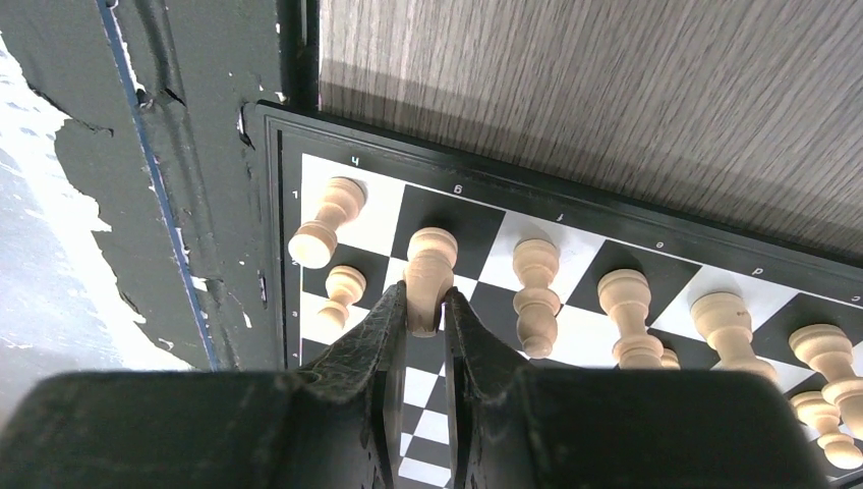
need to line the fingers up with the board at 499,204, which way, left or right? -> That's right.
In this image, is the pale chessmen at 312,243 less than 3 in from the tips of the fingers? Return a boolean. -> True
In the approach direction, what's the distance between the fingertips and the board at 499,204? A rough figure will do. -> 2 cm or so.
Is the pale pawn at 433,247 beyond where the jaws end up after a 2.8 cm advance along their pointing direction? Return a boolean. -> False
